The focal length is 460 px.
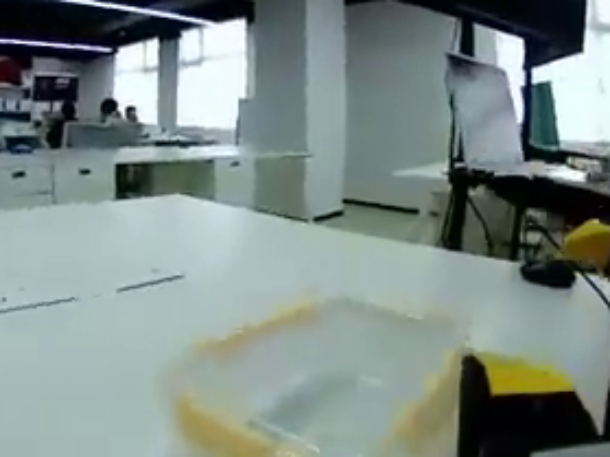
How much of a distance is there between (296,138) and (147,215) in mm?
3539

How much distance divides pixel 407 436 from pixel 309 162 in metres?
4.350

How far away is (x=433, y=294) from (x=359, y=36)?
16.657 feet

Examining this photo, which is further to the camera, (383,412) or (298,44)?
(298,44)

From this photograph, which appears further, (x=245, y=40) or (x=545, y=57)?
(x=245, y=40)

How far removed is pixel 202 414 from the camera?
220 millimetres

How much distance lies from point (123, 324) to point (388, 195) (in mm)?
4873

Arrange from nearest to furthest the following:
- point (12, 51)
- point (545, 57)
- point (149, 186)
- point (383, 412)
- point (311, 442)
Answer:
point (311, 442)
point (383, 412)
point (545, 57)
point (149, 186)
point (12, 51)

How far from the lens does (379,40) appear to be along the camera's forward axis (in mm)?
5010

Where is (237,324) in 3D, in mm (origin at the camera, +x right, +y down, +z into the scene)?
(-73, 110, 514)

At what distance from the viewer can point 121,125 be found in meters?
4.250

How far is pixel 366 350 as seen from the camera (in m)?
0.387

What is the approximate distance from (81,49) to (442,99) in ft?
15.300

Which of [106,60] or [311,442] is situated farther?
[106,60]

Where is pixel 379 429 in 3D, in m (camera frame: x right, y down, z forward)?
(0.065, 0.157, 0.335)

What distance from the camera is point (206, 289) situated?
2.027 ft

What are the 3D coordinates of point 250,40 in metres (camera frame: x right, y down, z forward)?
(-0.625, -2.327, 5.374)

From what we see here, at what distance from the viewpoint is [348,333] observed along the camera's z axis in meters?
0.394

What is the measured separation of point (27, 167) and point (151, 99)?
382.8 cm

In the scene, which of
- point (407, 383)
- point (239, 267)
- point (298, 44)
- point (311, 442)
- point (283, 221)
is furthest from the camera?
point (298, 44)

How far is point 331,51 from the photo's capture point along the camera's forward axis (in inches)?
179.52

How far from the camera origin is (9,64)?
4817mm

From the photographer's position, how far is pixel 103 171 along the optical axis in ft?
8.148
